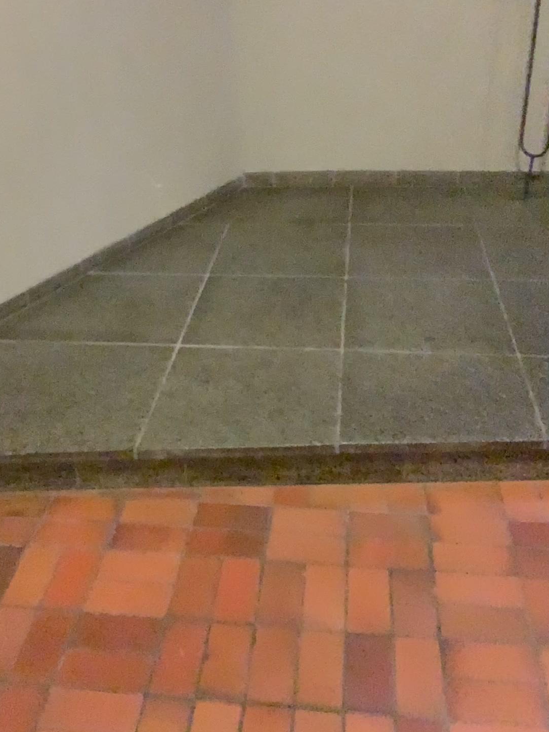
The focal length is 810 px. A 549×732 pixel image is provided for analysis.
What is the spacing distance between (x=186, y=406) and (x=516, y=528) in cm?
95

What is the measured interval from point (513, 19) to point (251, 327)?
205cm

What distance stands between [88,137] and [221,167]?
3.37 feet

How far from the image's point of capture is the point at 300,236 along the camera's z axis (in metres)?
3.50

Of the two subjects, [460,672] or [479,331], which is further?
[479,331]

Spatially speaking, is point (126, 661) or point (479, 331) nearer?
point (126, 661)

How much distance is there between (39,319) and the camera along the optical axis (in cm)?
287

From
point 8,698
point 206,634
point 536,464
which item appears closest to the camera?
point 8,698

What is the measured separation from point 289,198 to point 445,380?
1755 millimetres

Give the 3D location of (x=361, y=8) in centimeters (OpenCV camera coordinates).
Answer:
(40, -164, 371)

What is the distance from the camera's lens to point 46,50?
9.12ft

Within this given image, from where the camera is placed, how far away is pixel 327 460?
7.34ft

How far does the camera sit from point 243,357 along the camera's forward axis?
260 cm

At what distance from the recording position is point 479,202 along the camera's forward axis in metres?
3.81

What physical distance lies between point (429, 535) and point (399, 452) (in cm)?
25

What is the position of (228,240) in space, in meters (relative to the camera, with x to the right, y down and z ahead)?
(-0.20, -0.54, 3.50)

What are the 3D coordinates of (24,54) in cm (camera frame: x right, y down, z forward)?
(-85, -105, 269)

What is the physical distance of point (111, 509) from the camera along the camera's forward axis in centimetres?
220

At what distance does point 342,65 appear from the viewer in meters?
3.85

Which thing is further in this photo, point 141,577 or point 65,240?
point 65,240

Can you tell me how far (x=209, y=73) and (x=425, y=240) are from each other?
127 cm

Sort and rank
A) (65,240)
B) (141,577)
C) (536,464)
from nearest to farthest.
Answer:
(141,577), (536,464), (65,240)

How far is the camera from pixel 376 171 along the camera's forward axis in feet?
13.5
